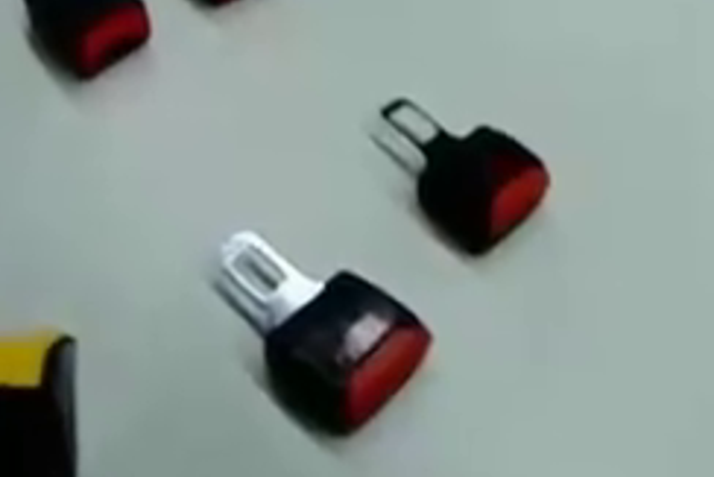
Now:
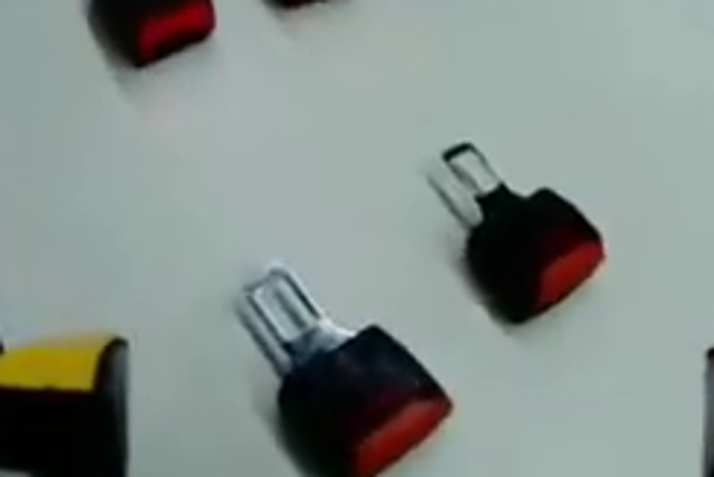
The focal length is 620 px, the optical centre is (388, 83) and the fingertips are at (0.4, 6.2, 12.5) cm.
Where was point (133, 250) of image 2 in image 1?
[102, 240]
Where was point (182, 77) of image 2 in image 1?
[126, 81]
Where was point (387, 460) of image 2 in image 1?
[379, 401]
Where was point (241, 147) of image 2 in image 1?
[190, 135]
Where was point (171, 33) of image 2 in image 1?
[110, 43]
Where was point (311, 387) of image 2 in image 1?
[294, 341]
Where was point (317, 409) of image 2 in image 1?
[303, 361]
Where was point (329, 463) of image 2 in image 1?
[323, 412]
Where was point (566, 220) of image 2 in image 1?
[506, 153]
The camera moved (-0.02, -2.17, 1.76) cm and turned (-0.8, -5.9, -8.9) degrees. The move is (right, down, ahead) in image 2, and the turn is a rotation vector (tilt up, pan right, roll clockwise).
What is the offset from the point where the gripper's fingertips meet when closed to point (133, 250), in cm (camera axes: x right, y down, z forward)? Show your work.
In image 1: (102, 240)
Lens distortion: significant, but it mostly cancels in the depth
With the camera's turn undone = (102, 240) rotated by (0.8, 5.9, 8.9) degrees = (158, 185)
Shift in y = 185 - 250 = -65 px
Pixels from centre = 185 - 83 = 102 px
Depth = (focal length * move down - pixels from centre * move ahead) / shift = (620 * (-2.17) - 102 * 1.76) / (-65) = (-1345.4 - 179.52) / (-65) = -1524.92 / (-65) = 23.5 cm
Right of the camera: about -10.6 cm
Down from the camera: about 6.9 cm
From the fingertips = (right, down, depth) - fingertips = (-10.6, 6.9, 23.5) - (0.4, 6.2, 12.5) = (-11.0, 0.7, 11.0) cm
If I closed now, would that point be between the fingertips? no
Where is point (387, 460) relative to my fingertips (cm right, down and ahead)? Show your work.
In image 1: (379, 401)
Lens distortion: too large to triangulate
Depth by eye: about 18.4 cm
Right of the camera: about 0.0 cm
Down from the camera: about 12.9 cm
From the fingertips = (right, down, depth) - fingertips = (0.0, 12.9, 18.4) - (0.4, 6.2, 12.5) = (-0.4, 6.7, 5.9) cm
If I closed now, would that point be between the fingertips? no
